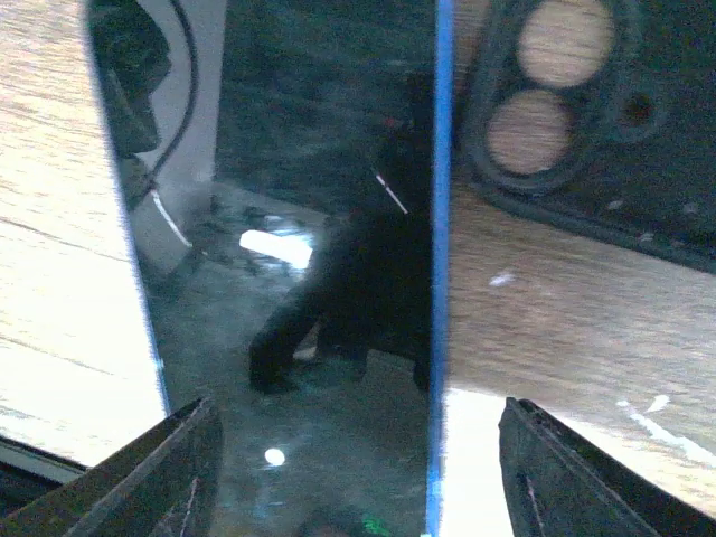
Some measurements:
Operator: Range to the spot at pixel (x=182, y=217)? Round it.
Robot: About 4 inches.
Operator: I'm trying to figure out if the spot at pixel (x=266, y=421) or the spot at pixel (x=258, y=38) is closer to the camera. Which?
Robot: The spot at pixel (x=258, y=38).
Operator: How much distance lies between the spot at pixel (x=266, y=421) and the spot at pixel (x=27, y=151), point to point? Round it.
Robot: About 4 inches.
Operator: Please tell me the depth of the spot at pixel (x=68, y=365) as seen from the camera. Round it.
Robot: About 5 inches.
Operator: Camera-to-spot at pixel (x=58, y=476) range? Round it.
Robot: About 6 inches.
